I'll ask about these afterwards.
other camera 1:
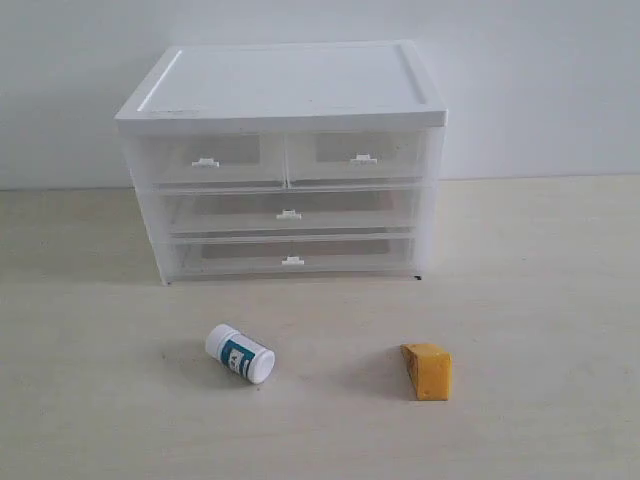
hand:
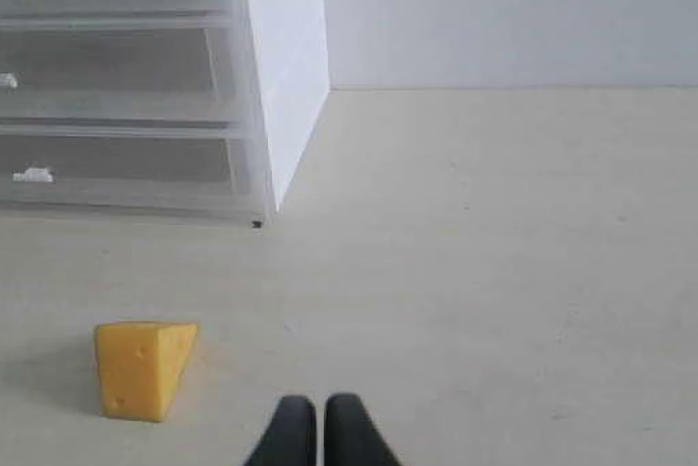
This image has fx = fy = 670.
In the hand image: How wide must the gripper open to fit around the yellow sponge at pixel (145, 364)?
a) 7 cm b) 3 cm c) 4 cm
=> c
